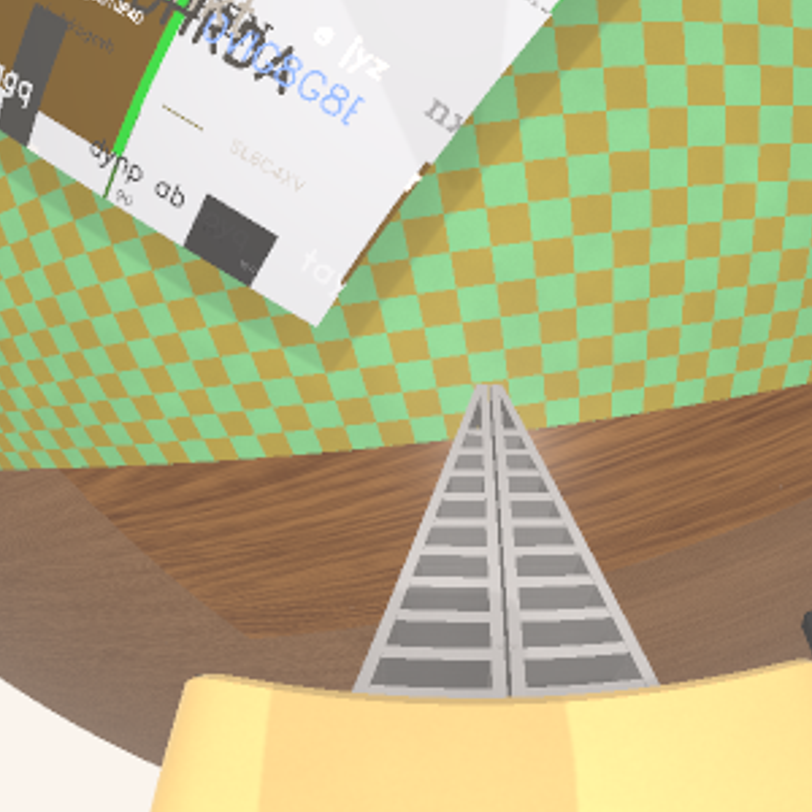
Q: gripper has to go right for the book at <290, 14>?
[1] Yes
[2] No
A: 2
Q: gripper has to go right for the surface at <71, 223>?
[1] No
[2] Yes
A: 1
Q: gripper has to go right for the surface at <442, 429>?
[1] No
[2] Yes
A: 1
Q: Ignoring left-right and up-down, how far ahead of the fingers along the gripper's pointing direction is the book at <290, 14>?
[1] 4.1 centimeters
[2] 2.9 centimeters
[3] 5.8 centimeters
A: 2
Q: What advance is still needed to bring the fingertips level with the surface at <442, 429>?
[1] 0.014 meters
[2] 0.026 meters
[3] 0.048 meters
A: 3
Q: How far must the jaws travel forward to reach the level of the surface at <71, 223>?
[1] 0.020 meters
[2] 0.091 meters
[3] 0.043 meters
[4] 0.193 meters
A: 3
